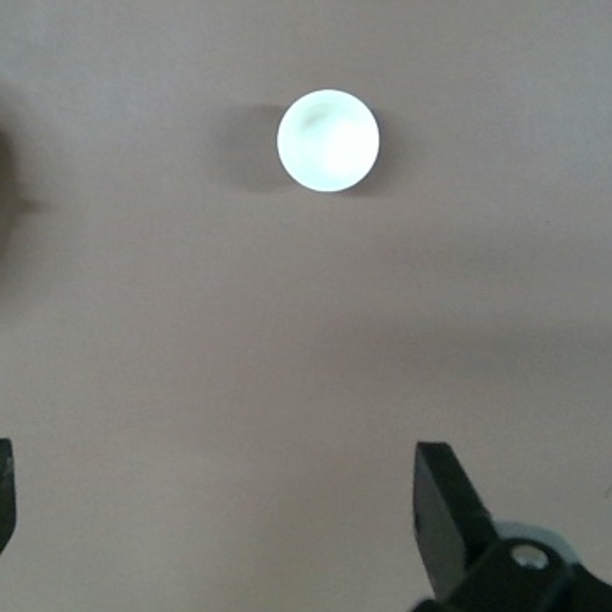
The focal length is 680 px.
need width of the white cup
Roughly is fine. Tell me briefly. 77 mm or so.
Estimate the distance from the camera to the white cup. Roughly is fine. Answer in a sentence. It's about 539 mm away.
